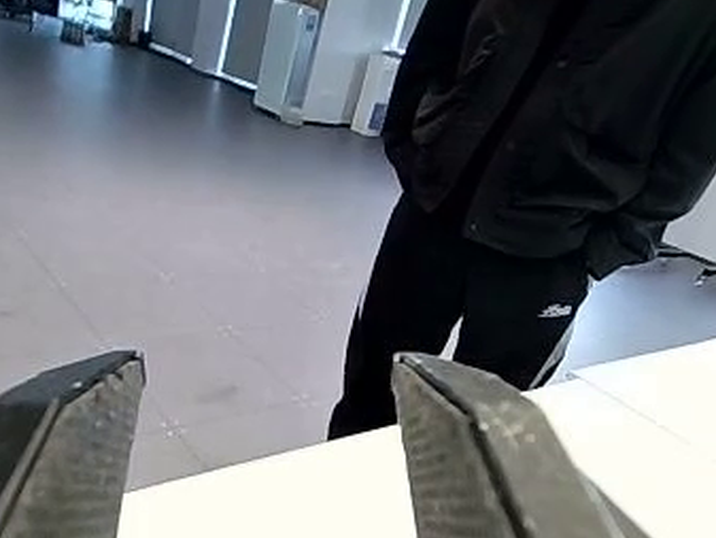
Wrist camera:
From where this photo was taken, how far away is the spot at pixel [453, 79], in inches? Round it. approx. 42 inches
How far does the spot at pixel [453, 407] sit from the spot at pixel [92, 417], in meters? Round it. approx. 0.04 meters
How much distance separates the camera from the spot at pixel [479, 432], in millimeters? approx. 71 millimeters
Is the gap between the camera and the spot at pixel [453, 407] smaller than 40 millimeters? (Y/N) N
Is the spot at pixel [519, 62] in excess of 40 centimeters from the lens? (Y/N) Y
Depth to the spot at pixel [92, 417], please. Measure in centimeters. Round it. approx. 8 centimeters
